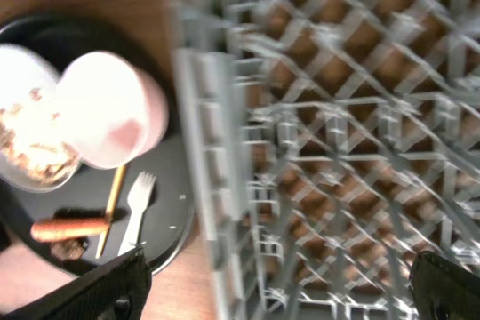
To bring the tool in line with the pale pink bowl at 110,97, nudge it left.
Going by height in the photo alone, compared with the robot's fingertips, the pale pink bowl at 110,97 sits higher.
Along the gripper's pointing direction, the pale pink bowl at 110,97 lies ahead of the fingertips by 0.272 m.
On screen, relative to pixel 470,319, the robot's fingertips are higher.
